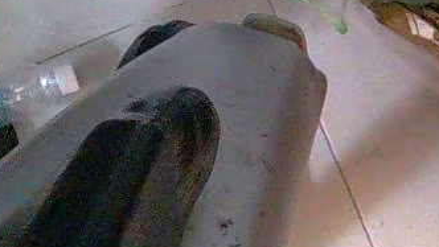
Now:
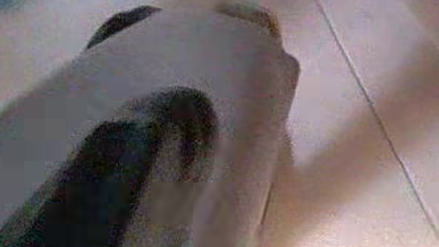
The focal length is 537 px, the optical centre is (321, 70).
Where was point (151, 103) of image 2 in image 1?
on the gripper
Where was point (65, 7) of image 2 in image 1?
hidden
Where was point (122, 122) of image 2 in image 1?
on the gripper
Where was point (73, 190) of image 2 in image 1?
on the gripper
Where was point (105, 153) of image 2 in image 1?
on the gripper
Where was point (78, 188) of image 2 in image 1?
on the gripper
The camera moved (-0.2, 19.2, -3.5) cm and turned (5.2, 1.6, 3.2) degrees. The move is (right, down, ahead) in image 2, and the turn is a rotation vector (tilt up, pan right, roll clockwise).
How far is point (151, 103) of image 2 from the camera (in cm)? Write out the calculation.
Same point in image 1: it moves with the camera, so can't triangulate
Depth: about 9.0 cm
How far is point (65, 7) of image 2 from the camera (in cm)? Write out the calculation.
Same point in image 1: hidden, so can't triangulate
Depth: about 57.7 cm
